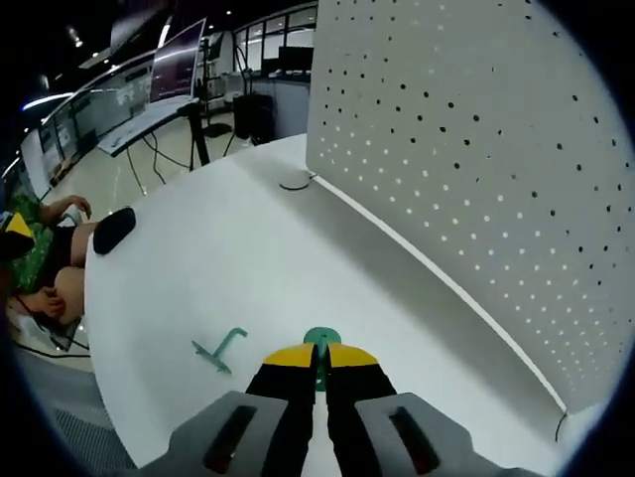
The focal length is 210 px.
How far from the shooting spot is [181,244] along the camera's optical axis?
22.8 cm

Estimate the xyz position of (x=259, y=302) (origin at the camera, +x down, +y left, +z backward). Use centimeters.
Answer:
(5.6, 6.0, -19.5)

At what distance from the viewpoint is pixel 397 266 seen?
9.32 inches

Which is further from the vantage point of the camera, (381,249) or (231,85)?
(231,85)

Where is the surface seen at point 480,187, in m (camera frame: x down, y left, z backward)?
(-0.053, -0.147, -0.146)

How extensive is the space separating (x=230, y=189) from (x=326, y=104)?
0.196m

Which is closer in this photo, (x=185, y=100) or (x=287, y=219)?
(x=287, y=219)

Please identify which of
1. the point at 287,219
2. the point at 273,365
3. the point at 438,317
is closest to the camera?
the point at 273,365

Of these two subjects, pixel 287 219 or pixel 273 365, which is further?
pixel 287 219

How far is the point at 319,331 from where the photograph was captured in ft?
0.445

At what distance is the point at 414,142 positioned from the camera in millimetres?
180

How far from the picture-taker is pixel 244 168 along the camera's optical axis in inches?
13.83

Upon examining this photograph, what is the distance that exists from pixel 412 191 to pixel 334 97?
152 millimetres

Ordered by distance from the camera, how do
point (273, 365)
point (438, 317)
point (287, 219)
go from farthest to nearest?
point (287, 219) → point (438, 317) → point (273, 365)

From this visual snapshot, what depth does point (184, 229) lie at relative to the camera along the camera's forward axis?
24.6 centimetres

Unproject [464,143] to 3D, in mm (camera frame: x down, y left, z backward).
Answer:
(-91, -128, -138)

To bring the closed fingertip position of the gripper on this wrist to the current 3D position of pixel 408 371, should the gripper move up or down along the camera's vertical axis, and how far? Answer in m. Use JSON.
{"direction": "down", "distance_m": 0.062}

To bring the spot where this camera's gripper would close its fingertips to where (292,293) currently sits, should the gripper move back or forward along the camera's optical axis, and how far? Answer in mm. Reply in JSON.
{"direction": "forward", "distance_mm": 77}

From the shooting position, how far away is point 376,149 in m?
0.219

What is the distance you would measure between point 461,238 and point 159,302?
1.104ft

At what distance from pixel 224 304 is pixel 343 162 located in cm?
22.9

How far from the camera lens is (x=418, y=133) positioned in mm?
170

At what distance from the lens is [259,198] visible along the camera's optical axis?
0.296 metres

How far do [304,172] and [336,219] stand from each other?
0.125m

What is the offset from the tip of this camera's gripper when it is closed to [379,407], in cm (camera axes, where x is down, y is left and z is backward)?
(-0.5, -0.7, 7.9)

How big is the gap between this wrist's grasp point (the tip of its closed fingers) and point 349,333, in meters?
0.063

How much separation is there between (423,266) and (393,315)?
82mm
